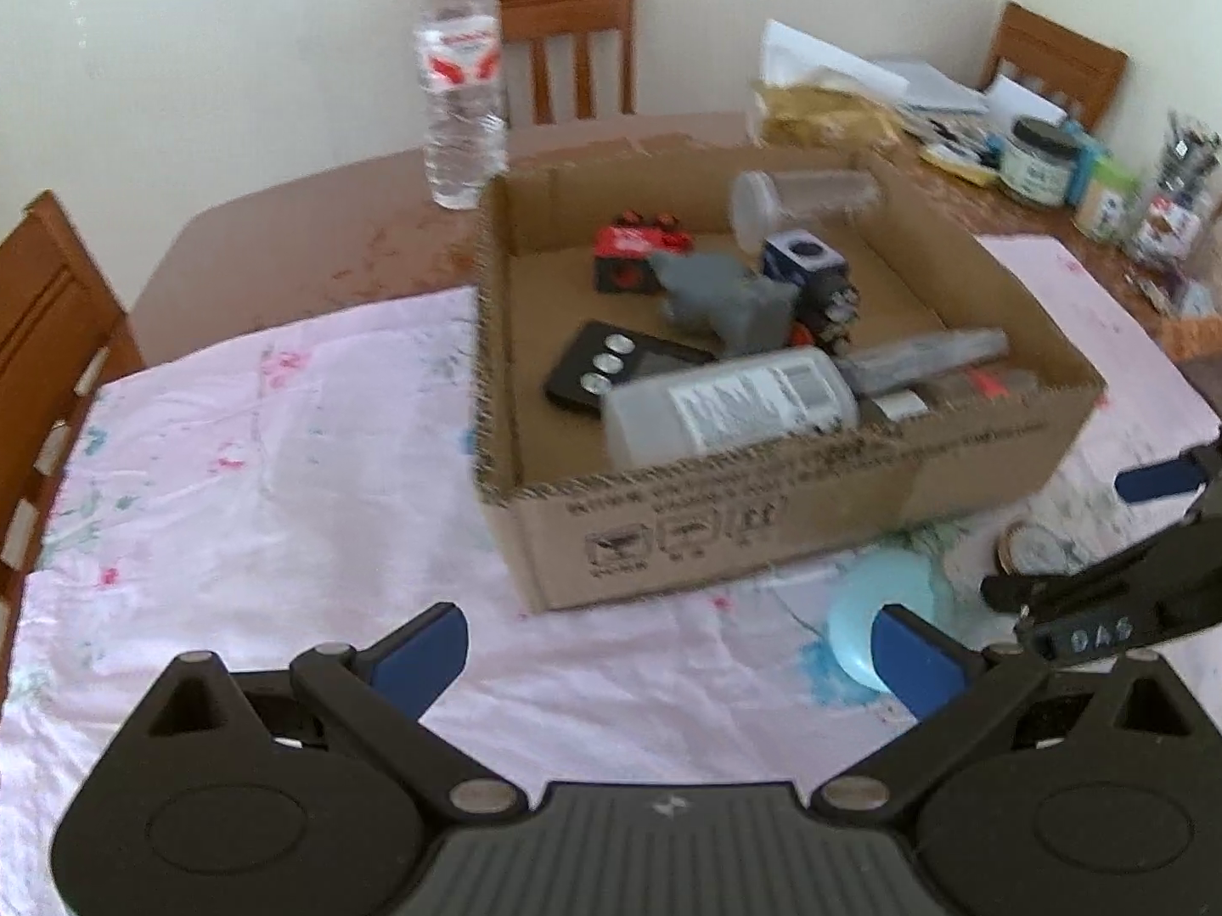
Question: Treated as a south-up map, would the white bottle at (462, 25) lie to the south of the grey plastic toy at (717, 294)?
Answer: yes

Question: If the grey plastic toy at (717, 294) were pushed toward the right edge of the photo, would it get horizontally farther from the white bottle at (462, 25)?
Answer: yes

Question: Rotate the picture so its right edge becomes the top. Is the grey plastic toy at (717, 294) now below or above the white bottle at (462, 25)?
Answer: above

